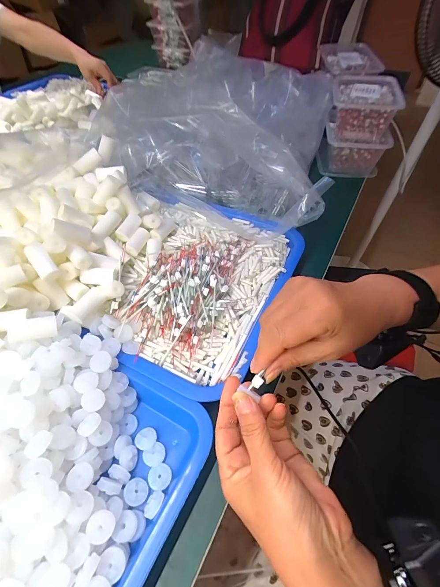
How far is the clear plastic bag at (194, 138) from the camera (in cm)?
51.4
